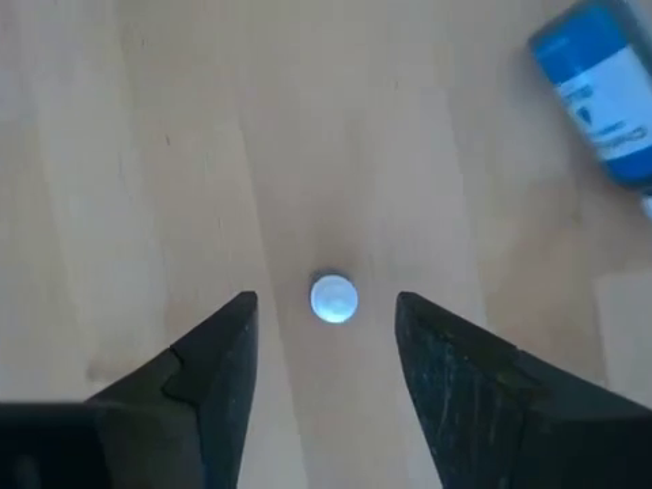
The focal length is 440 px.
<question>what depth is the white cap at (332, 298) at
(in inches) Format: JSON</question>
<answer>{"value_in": 6.6}</answer>
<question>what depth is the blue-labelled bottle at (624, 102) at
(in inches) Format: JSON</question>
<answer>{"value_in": 6.4}</answer>
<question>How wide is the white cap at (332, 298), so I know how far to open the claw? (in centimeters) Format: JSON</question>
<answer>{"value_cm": 1.8}</answer>
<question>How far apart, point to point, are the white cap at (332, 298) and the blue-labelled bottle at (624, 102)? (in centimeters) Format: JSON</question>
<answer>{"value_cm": 13.1}</answer>
